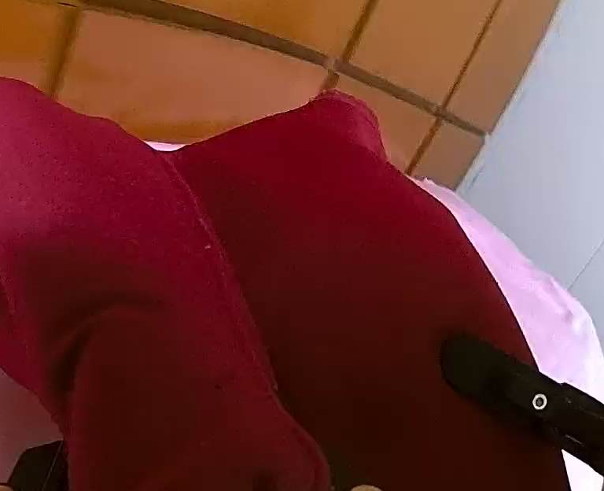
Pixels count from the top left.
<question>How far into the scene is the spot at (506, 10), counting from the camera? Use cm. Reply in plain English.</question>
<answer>From the lens, the spot at (506, 10) is about 83.5 cm away.</answer>
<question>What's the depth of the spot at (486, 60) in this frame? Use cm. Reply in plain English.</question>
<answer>Measured from the camera, the spot at (486, 60) is 90.2 cm away.</answer>
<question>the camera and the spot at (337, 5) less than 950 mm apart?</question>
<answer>yes</answer>
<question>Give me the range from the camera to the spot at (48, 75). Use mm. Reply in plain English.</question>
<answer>The spot at (48, 75) is at a depth of 353 mm.</answer>
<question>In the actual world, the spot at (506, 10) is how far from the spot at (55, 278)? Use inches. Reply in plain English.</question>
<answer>The direct distance between the spot at (506, 10) and the spot at (55, 278) works out to 39.3 in.</answer>
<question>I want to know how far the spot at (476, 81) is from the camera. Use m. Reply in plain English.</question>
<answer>Measured from the camera, the spot at (476, 81) is 0.927 m away.</answer>
